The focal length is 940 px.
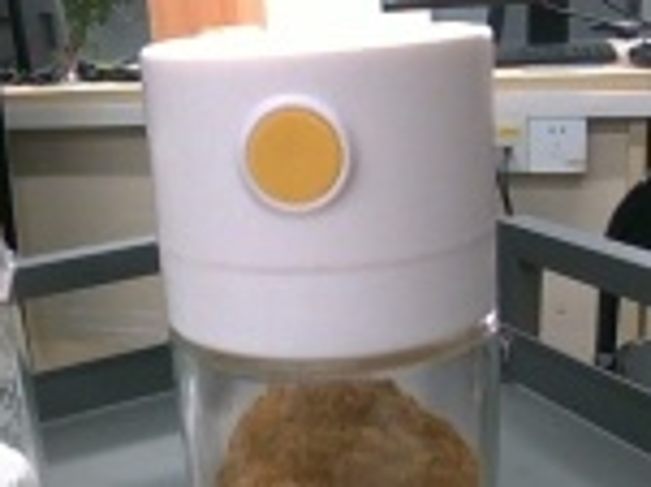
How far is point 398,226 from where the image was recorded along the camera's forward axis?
0.153 m

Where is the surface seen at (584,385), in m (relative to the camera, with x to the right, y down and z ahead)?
(0.087, 0.048, 0.317)

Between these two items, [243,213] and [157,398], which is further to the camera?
[157,398]

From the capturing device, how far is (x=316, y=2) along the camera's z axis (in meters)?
4.194

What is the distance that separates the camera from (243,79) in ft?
0.494

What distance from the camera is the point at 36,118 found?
1703 millimetres

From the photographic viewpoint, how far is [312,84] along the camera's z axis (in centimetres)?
14.8

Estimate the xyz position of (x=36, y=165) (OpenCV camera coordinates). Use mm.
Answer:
(-544, -145, 1766)

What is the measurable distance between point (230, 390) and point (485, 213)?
5.5cm

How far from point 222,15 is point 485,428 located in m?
3.975

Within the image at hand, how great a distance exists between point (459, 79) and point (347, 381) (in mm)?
54

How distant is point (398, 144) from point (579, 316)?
1483 mm

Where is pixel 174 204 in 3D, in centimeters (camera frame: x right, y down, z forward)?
(-2.6, -0.7, 16.3)

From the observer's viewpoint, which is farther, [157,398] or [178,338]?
[157,398]

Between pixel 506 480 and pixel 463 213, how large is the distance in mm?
149

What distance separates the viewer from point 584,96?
1473mm

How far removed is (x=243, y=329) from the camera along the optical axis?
0.159m

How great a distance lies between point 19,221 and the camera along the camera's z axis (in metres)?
1.812

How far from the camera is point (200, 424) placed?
174 millimetres

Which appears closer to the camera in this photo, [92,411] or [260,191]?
[260,191]

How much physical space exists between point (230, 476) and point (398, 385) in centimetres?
3.7
